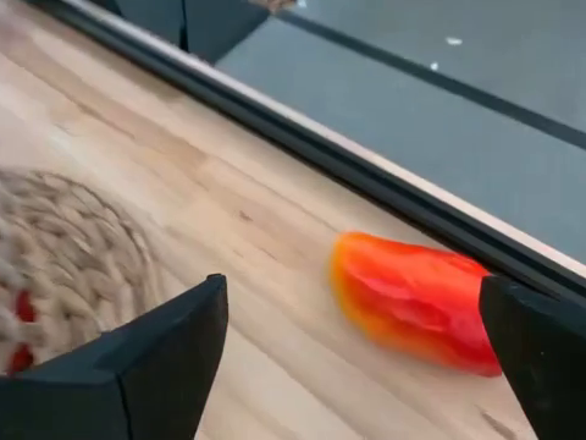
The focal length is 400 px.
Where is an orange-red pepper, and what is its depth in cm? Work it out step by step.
Position in the image: (416, 301)
Opposite edges: (406, 352), (434, 248)
Span in pixels = √((434 - 406)² + (352 - 248)²) = 108 px
Physical span ≈ 6.2 cm
Distance from the camera = focal length × physical span / span in pixels = 400 × 6.2 / 108 = 23.0 cm
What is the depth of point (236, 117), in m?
0.375
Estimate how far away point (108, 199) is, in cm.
34.0
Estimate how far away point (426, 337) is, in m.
0.219
